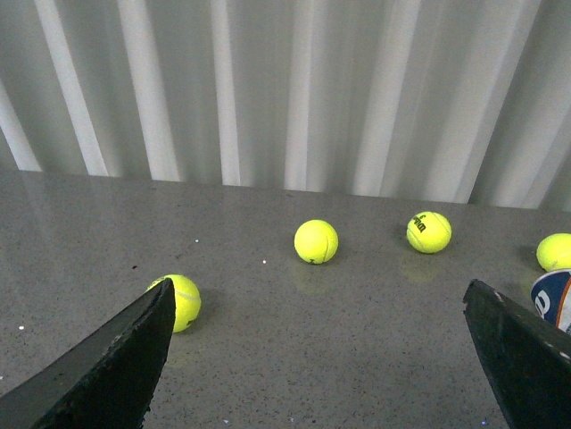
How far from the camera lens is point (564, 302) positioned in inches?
15.24

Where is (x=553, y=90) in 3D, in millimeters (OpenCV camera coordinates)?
(467, -224, 614)

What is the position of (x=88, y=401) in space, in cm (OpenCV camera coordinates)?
(-3.5, 3.3, 6.4)

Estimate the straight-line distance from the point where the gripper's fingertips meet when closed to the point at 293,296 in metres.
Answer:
0.40

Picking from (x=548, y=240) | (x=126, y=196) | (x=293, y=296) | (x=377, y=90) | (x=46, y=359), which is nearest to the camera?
(x=46, y=359)

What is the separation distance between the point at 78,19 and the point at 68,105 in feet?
0.53

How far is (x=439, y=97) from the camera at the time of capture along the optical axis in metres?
0.65

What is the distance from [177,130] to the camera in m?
0.71

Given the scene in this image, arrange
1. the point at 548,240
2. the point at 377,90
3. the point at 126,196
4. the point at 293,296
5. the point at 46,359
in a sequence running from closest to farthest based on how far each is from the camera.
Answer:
1. the point at 46,359
2. the point at 293,296
3. the point at 548,240
4. the point at 377,90
5. the point at 126,196

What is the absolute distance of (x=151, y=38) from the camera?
609 mm

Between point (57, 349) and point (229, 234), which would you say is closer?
point (57, 349)

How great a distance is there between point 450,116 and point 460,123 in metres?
0.02

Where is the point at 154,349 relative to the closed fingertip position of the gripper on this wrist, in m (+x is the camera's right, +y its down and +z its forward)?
(-0.041, 0.010, -0.015)

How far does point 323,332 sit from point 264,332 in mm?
72

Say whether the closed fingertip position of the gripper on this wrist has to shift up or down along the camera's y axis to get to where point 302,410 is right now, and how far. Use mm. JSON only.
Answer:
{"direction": "down", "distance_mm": 167}

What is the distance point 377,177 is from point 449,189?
0.15 meters

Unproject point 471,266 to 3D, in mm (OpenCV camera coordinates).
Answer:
(299, 75, 567)

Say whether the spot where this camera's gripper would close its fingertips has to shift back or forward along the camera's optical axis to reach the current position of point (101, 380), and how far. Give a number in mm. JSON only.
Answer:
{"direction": "back", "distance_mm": 35}

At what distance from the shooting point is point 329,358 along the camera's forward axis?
404mm

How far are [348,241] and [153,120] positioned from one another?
438 mm

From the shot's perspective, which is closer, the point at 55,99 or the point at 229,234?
the point at 229,234

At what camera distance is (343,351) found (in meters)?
0.41

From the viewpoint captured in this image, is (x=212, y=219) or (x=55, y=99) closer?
(x=212, y=219)

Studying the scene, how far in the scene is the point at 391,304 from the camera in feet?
1.59

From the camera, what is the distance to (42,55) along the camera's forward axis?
66.7 centimetres

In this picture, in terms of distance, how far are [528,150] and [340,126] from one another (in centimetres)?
35.9

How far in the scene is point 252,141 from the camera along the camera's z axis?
2.302 feet
